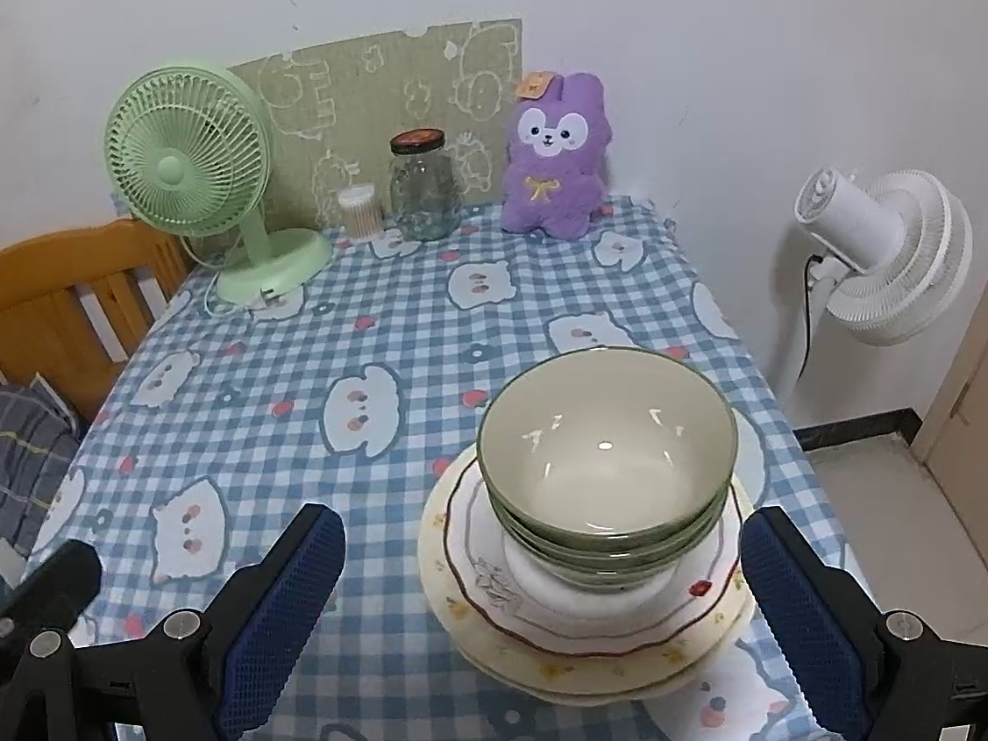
Which is closer: the large bowl near (606, 449), the white fan?
The large bowl
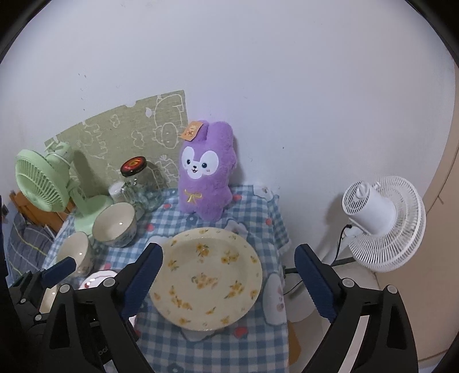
Which is closer: the purple plush toy, the blue checked cloth near (254, 343)?
The blue checked cloth
